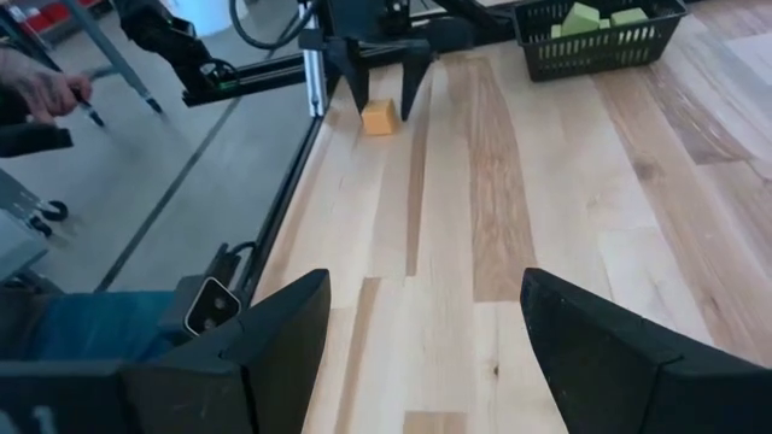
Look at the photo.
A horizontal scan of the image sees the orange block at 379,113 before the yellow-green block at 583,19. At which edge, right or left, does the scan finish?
right
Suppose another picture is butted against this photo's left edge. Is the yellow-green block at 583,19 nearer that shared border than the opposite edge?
no
